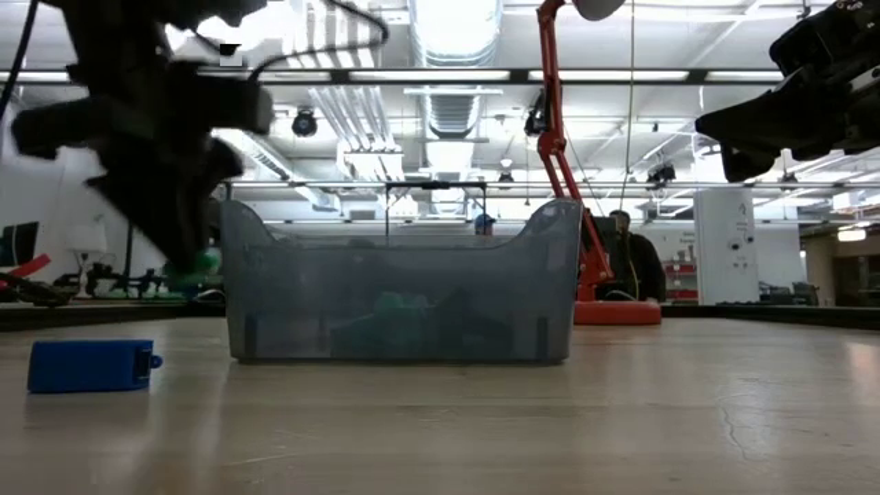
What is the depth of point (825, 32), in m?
0.35
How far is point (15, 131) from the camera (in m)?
0.22
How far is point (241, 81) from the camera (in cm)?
29.7
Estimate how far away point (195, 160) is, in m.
0.37
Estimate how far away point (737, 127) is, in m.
0.35
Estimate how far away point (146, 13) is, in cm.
30.3
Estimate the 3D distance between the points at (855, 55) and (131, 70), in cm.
52.1
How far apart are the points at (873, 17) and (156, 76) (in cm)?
50.8
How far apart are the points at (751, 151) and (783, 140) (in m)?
0.03
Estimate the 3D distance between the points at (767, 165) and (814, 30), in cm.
11.4
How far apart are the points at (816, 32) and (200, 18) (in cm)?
46.3
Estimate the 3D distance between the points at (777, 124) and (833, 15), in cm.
9.4
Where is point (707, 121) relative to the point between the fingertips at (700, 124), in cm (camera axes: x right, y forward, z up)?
0.2, -0.6, 0.1
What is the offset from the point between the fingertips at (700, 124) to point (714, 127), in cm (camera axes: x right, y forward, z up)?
0.7, -0.8, -0.4
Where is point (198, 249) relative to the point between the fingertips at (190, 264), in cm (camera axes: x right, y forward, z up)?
0.1, 0.8, 1.1
